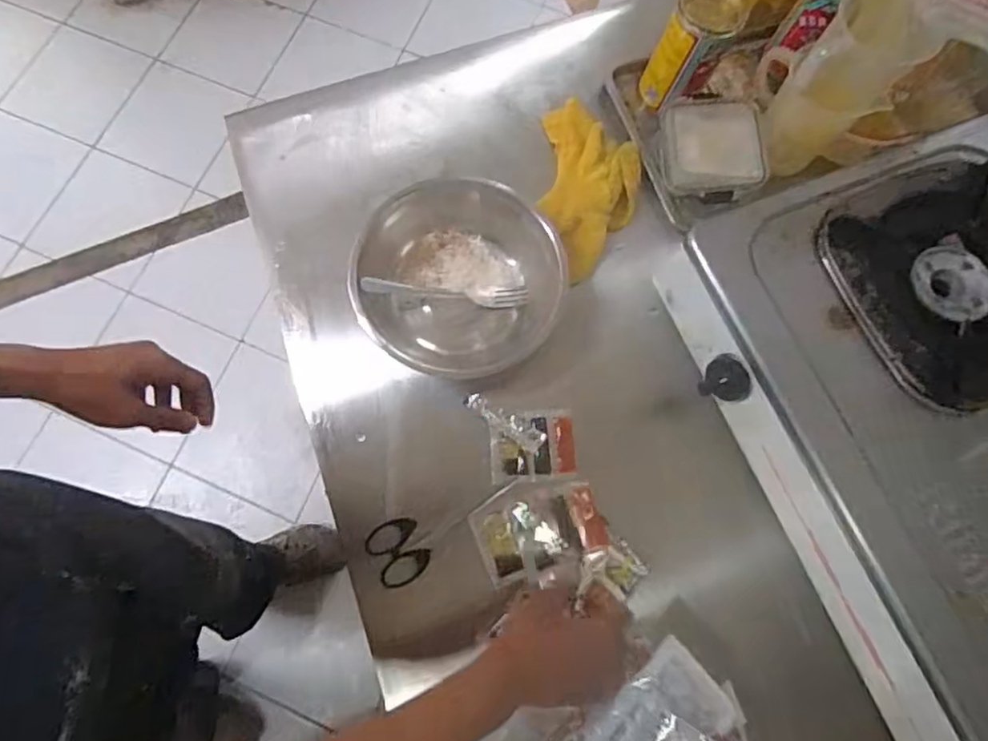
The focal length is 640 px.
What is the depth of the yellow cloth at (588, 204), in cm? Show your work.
Edge pixels: (583, 104), (573, 286)
True size ≈ 20.7 cm
Size in the image = √((583 − 573)² + (286 − 104)²) = 182 px
Depth = focal length × true size ÷ size in the image = 640 × 20.7 ÷ 182 = 72.8 cm
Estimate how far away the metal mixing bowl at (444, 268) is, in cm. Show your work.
Edge pixels: (348, 284), (568, 284)
True size ≈ 22.9 cm
Size in the image = 568 − 348 = 220 px
Depth = focal length × true size ÷ size in the image = 640 × 22.9 ÷ 220 = 66.6 cm
